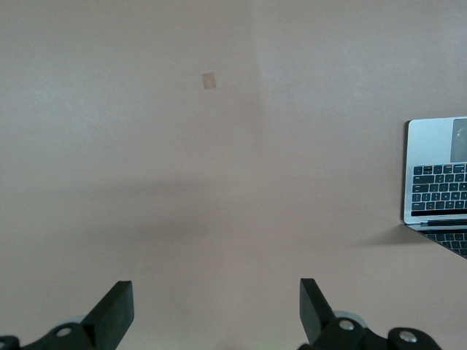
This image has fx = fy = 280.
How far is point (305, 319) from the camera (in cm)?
13.6
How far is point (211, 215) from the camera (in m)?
0.599
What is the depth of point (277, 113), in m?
0.552
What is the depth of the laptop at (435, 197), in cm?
53.0
